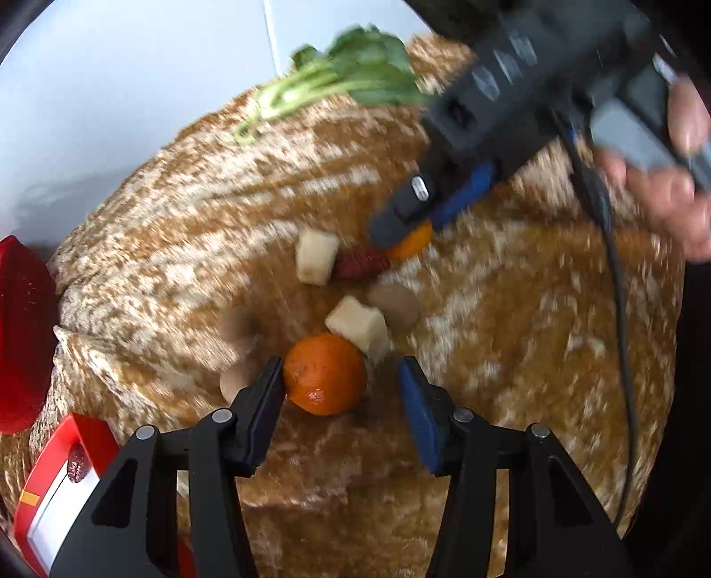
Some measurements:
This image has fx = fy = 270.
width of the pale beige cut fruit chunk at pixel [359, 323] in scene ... 2 centimeters
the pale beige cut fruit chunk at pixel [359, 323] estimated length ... 3 centimeters
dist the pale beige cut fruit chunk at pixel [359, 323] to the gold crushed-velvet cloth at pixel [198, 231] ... 12 centimeters
